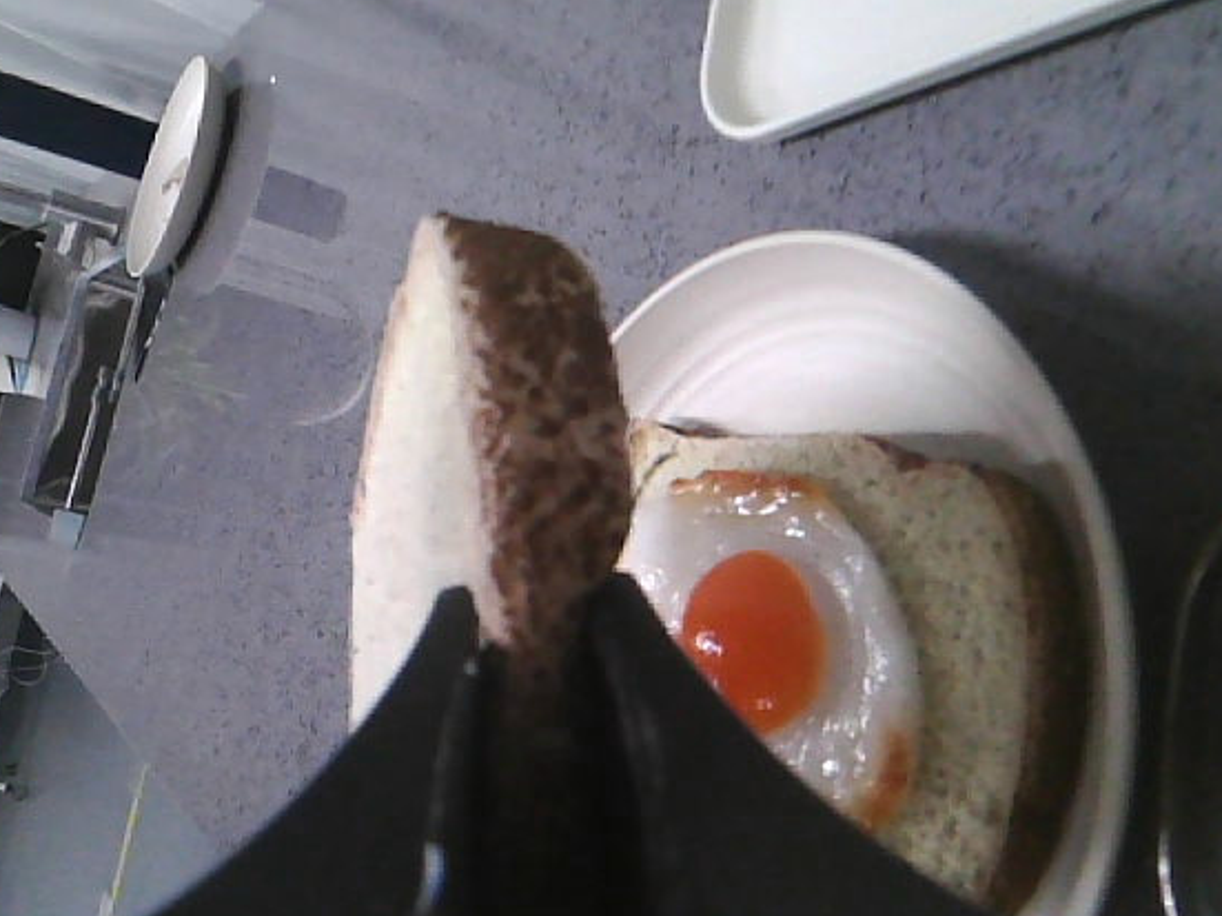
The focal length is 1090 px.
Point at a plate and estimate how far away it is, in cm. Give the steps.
Position in the image: (196, 107)
Edge pixels: (143, 276), (212, 68)
Size in the image = √((212 - 143)² + (276 - 68)²) = 219 px
Physical size ≈ 20.3 cm
Distance from the camera = focal length × physical size / size in the image = 1090 × 20.3 / 219 = 101.0 cm
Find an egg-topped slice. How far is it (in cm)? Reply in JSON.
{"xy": [748, 562], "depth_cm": 22.6}
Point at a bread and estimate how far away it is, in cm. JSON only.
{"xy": [970, 551], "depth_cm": 19.5}
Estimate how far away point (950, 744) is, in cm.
19.0
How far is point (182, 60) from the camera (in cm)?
116.7
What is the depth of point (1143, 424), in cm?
20.0
